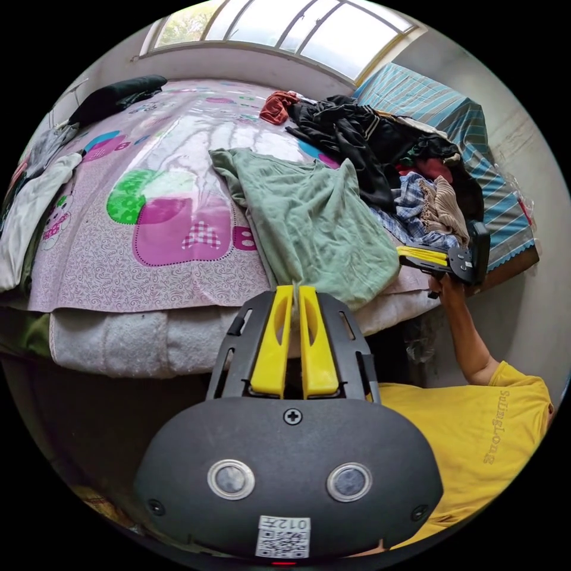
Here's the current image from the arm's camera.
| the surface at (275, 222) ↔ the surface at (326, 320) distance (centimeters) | 15.6 |
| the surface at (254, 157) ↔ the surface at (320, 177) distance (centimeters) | 13.7 |
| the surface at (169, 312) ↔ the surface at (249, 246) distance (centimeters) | 13.1 |
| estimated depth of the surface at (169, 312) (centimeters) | 15.2 |
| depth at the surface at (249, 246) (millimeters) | 219 |
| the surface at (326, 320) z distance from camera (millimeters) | 92 |
